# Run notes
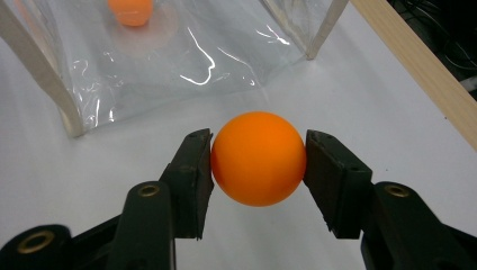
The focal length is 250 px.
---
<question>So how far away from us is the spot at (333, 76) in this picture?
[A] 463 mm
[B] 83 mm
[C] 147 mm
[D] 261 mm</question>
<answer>D</answer>
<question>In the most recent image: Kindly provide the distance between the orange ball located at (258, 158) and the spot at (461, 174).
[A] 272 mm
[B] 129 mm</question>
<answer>A</answer>
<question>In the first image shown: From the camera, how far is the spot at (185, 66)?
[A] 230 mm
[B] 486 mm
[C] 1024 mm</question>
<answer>A</answer>
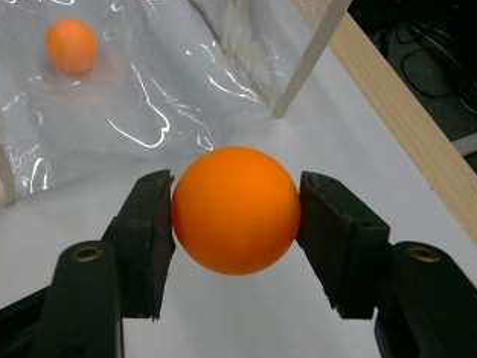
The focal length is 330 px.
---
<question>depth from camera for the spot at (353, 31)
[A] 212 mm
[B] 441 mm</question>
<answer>B</answer>
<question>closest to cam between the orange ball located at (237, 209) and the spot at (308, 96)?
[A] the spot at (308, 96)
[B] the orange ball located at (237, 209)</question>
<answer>B</answer>
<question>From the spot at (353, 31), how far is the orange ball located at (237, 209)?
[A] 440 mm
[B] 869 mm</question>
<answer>A</answer>
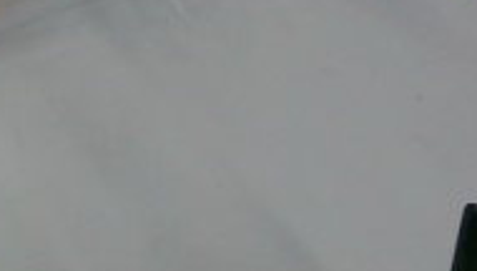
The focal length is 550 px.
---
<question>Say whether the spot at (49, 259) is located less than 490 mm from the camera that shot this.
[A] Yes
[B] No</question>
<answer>A</answer>
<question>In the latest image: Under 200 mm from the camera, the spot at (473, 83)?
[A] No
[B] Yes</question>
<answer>A</answer>
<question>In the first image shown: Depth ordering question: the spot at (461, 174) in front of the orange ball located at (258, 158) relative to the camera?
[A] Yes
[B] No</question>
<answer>B</answer>
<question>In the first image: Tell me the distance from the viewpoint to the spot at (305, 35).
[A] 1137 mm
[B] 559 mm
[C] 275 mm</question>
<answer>C</answer>
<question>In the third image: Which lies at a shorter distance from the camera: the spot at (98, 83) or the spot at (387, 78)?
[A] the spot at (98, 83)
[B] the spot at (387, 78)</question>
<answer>A</answer>
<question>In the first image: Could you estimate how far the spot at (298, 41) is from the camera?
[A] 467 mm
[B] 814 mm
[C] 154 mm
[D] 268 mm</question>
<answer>D</answer>
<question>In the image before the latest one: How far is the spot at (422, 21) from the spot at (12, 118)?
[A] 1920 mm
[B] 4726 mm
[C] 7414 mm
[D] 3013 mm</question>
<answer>A</answer>
